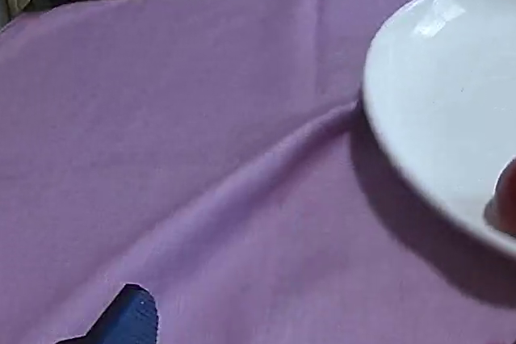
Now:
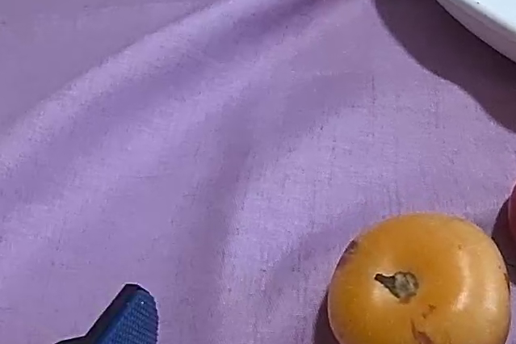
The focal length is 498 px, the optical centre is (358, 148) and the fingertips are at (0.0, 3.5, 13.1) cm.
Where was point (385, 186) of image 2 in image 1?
out of view
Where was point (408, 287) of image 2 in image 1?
out of view
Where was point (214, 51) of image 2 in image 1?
[208, 237]
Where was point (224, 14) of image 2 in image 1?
[214, 204]
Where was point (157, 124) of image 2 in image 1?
[168, 307]
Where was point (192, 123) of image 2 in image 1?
[197, 307]
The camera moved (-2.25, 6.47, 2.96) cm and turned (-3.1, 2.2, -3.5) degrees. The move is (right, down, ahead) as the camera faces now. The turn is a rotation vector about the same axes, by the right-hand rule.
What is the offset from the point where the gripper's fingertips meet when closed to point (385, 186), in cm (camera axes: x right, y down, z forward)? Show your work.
In image 1: out of view, so can't triangulate
Depth ≈ 16.4 cm
Right of the camera = (x - centre x) × depth / focal length = (385 - 358) × 16.4 / 498 = 0.9 cm
Down from the camera = (y - centre y) × depth / focal length = (186 - 148) × 16.4 / 498 = 1.3 cm
Offset = (right, down, depth) - fingertips = (0.9, 1.3, 16.4) - (0.0, 3.5, 13.1) = (0.9, -2.2, 3.3) cm
If I closed now, would that point be between the fingertips? no
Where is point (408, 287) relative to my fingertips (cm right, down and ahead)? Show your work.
In image 1: out of view, so can't triangulate
Depth ≈ 10.7 cm
Right of the camera = (x - centre x) × depth / focal length = (408 - 358) × 10.7 / 498 = 1.1 cm
Down from the camera = (y - centre y) × depth / focal length = (287 - 148) × 10.7 / 498 = 3.0 cm
Offset = (right, down, depth) - fingertips = (1.1, 3.0, 10.7) - (0.0, 3.5, 13.1) = (1.1, -0.5, -2.4) cm
If I closed now, would that point be between the fingertips? maybe
